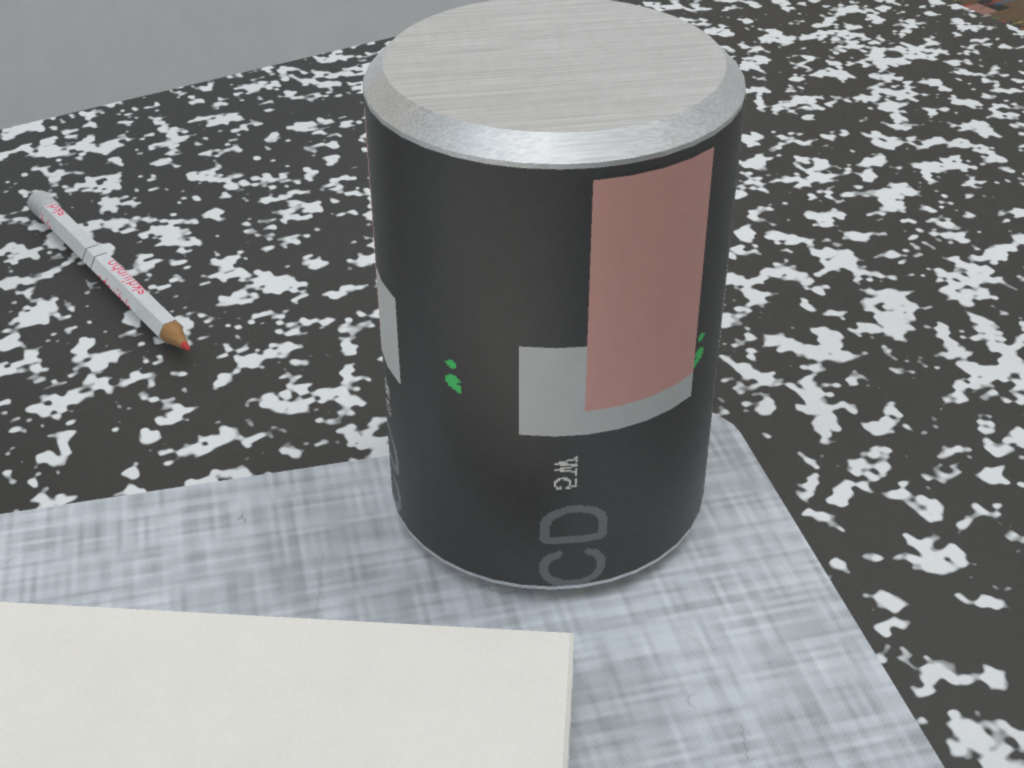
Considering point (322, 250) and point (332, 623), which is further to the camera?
point (322, 250)

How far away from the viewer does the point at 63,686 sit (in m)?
0.250

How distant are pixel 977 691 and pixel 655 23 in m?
0.152

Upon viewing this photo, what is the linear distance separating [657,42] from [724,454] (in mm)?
113

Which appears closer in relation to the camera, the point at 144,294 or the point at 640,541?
the point at 640,541

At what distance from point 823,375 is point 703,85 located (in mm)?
138

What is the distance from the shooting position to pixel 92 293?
40.2 centimetres

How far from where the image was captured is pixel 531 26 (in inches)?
10.73

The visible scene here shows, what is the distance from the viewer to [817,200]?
44.7 centimetres

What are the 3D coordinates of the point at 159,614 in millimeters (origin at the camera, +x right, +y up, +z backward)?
(-69, -45, -264)

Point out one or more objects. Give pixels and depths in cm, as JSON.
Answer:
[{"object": "can", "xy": [551, 280], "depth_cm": 24.6}]

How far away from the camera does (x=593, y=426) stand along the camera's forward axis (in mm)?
267

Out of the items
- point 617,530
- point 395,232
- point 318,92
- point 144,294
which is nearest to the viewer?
point 395,232

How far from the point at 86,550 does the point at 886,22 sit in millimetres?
416

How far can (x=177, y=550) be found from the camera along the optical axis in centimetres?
30.9

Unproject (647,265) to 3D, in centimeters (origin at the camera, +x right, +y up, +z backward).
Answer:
(2.5, 2.2, -24.9)

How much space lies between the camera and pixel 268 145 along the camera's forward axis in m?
0.481

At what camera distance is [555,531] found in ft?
0.926
